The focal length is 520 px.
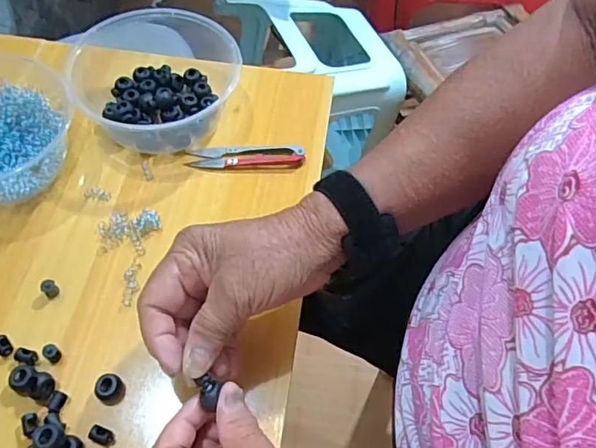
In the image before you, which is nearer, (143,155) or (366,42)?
(143,155)

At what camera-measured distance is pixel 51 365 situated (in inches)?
13.66

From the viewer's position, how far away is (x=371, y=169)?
1.024 feet

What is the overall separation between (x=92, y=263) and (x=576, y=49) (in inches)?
13.82

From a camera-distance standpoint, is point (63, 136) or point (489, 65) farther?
point (63, 136)

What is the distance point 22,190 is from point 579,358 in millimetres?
397

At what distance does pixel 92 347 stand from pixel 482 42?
909 millimetres

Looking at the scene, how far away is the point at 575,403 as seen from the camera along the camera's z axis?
0.586 ft

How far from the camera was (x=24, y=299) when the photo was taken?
37.5 centimetres

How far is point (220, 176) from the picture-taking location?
0.444 m

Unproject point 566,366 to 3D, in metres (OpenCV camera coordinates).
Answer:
(0.094, 0.050, 0.183)

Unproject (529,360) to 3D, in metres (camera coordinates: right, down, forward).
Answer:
(0.090, 0.054, 0.204)

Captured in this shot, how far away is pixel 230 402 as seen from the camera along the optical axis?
0.290 meters

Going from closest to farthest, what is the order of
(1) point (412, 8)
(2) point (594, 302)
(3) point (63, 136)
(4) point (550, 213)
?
1. (2) point (594, 302)
2. (4) point (550, 213)
3. (3) point (63, 136)
4. (1) point (412, 8)

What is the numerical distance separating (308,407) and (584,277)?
696 mm

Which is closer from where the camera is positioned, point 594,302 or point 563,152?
point 594,302

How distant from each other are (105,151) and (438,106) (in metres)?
0.284

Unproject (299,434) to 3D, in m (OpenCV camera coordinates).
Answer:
(0.002, 0.332, 0.804)

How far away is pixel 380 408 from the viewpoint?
841mm

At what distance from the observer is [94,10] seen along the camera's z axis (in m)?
1.156

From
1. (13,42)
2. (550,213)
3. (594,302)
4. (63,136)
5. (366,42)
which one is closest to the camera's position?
(594,302)

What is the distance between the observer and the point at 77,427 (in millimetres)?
327

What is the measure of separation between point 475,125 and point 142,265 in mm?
255
